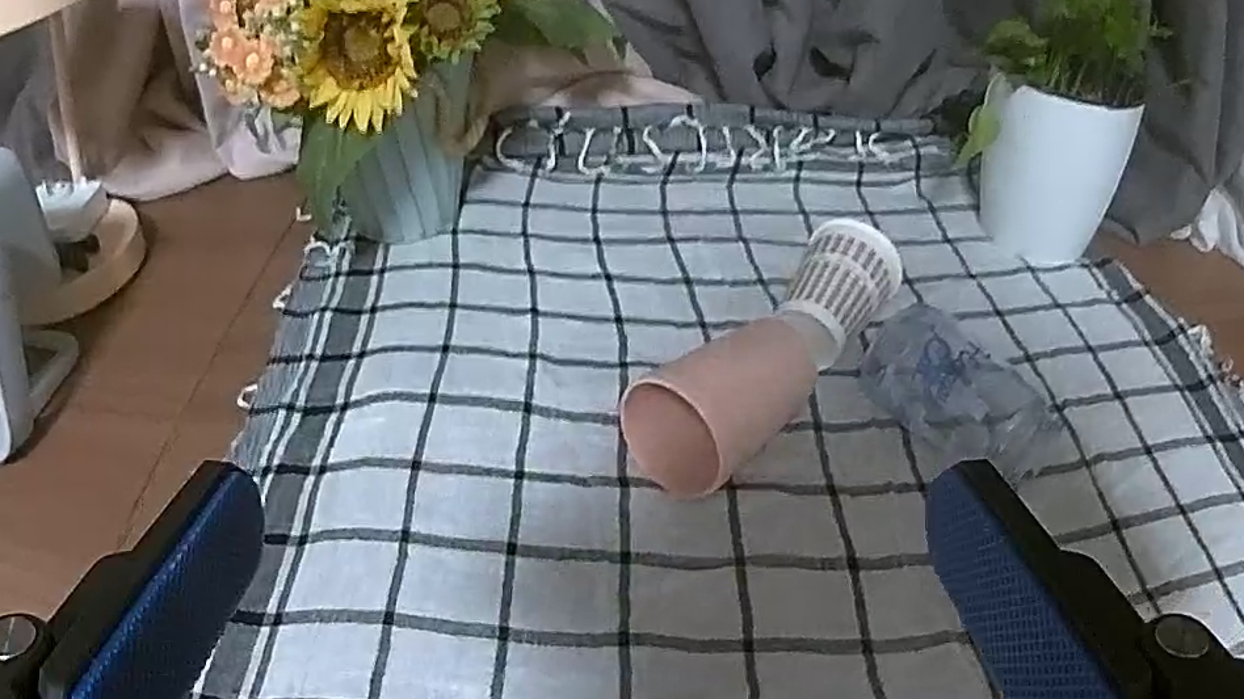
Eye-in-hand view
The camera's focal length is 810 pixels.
> To move the white checkered paper cup @ <848, 274> away from the middle of the image, do I slide it right or left?
[A] right
[B] left
A
> Pushed sideways the long way to the frame's border, which border does the white checkered paper cup @ <848, 274> hit, right or left?
[A] left
[B] right
A
